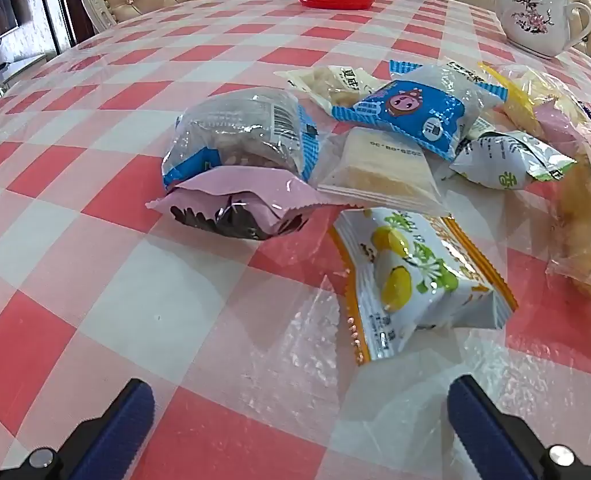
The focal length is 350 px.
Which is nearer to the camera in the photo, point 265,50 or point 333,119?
point 333,119

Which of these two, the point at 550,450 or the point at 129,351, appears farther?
the point at 129,351

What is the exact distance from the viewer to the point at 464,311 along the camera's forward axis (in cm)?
10.8

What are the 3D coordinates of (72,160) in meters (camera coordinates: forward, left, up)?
(0.220, 0.163, 0.063)

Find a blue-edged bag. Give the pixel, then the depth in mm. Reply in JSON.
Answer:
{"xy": [240, 134], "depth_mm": 163}

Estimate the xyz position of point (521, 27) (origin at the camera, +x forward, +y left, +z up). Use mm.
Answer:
(416, -362, 364)

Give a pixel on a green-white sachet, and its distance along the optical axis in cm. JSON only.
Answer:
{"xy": [510, 158], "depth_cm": 15.2}

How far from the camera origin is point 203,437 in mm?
100

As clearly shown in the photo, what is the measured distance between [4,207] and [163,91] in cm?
16.9

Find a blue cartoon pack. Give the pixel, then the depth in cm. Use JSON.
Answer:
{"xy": [411, 114], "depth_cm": 17.7}

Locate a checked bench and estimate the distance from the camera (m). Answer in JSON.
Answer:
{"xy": [15, 262], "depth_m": 0.156}

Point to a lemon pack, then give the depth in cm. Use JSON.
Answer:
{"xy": [424, 273], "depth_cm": 10.3}

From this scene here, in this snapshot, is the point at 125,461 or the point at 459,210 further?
the point at 459,210

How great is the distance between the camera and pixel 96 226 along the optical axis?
17.0cm

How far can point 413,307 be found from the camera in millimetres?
98

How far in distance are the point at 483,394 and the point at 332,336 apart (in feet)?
0.191

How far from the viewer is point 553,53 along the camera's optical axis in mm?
421

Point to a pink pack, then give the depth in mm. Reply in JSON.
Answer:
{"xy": [240, 204], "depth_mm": 130}

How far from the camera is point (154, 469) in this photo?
0.301 feet

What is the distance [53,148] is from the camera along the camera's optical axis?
0.784ft

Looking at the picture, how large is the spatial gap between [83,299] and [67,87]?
14.27 inches

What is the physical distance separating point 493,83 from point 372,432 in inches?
10.57

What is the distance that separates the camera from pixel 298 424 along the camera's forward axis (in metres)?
0.104
